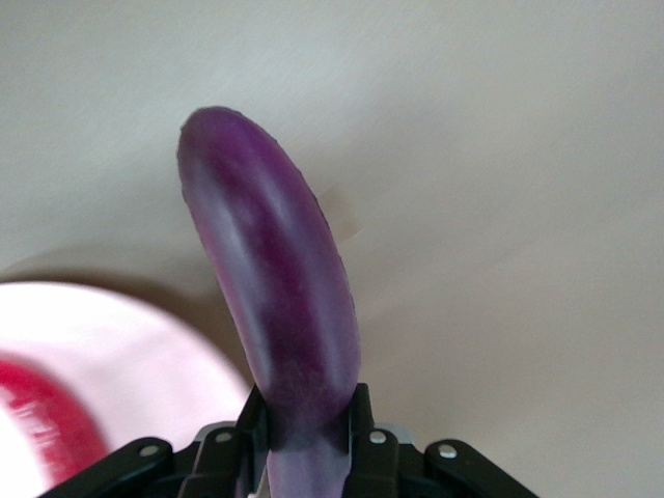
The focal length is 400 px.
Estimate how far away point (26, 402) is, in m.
0.205
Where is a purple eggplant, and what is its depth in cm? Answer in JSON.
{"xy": [261, 225], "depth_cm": 11.0}
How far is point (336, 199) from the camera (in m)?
0.216
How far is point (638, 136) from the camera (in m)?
0.239
